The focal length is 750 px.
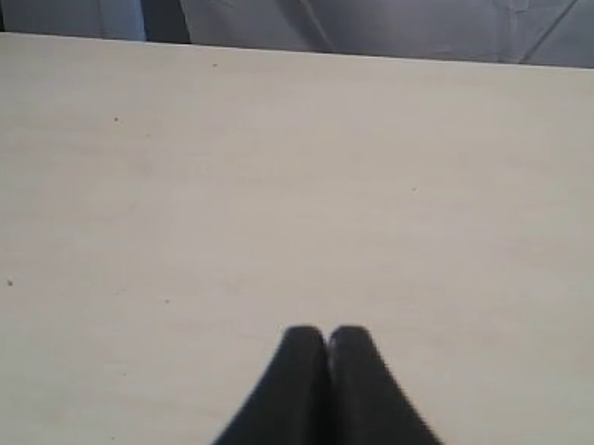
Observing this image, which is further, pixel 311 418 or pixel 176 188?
pixel 176 188

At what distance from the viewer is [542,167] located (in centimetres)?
49.6

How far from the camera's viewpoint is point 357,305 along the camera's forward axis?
0.39 metres

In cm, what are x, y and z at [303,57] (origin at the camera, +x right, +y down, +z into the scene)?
(0.6, -14.3, 64.4)

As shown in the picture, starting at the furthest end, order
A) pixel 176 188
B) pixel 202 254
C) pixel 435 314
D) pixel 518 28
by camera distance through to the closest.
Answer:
pixel 518 28
pixel 176 188
pixel 202 254
pixel 435 314

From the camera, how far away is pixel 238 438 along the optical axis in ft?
0.28

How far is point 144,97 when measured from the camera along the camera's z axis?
1.903 feet

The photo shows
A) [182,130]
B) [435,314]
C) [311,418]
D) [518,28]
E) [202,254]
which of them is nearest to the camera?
[311,418]

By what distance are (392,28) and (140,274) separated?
50.7 cm

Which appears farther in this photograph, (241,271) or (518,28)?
(518,28)

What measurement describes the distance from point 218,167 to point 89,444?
21.9 centimetres

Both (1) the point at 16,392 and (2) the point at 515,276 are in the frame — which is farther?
(2) the point at 515,276

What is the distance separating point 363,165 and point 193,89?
0.17 metres

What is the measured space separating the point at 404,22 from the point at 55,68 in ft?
1.23

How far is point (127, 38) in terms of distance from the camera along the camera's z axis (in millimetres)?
959

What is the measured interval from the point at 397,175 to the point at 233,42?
501mm

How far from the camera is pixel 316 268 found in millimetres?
412

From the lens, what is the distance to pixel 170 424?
329 millimetres

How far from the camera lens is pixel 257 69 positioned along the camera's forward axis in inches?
24.54

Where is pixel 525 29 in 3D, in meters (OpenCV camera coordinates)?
(0.237, -0.200, 0.766)

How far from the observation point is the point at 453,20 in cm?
78.3

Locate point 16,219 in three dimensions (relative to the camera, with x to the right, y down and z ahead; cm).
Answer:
(-16.4, -0.2, 45.0)

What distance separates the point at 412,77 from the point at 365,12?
23.2 cm
